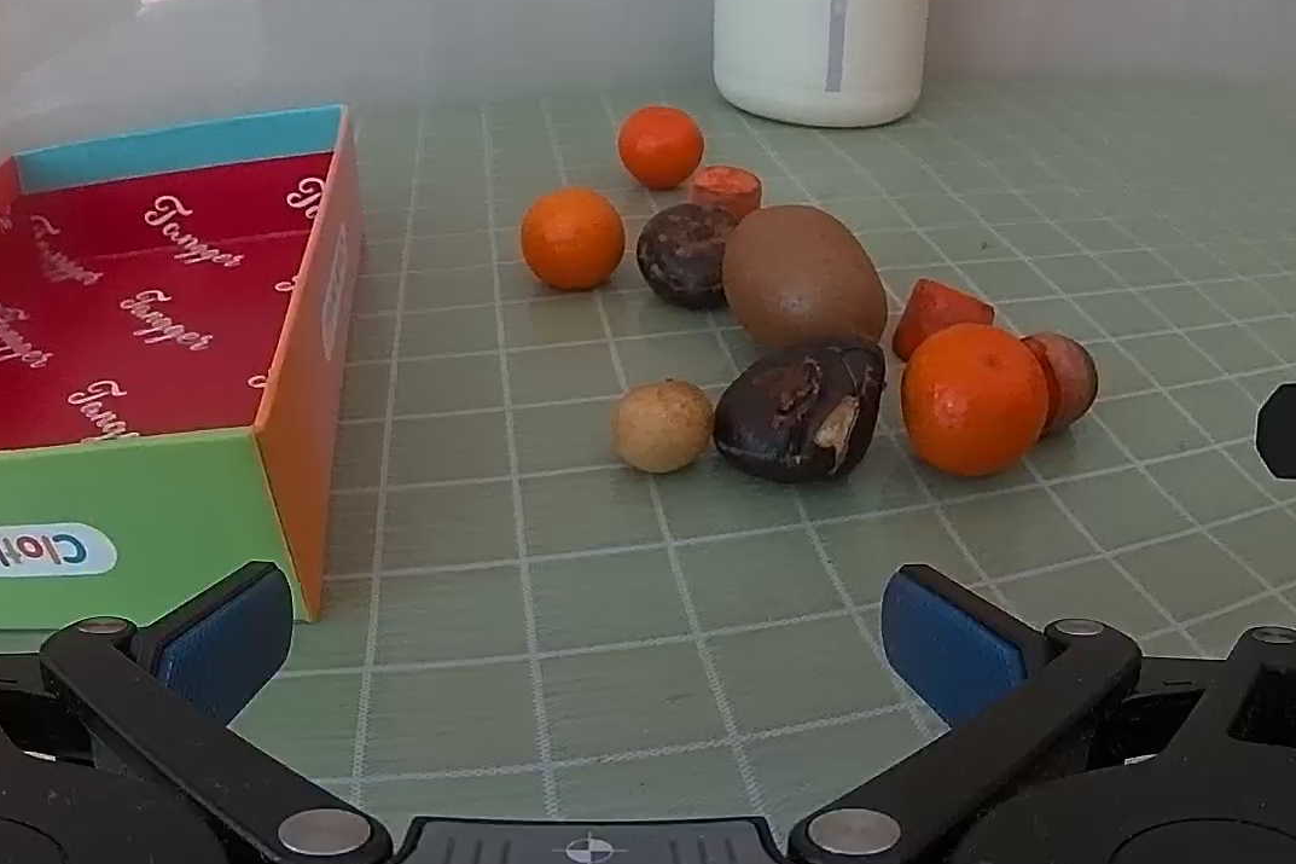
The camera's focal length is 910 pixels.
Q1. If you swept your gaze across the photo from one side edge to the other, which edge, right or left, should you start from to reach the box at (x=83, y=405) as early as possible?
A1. left

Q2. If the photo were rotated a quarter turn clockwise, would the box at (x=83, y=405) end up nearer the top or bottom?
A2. top

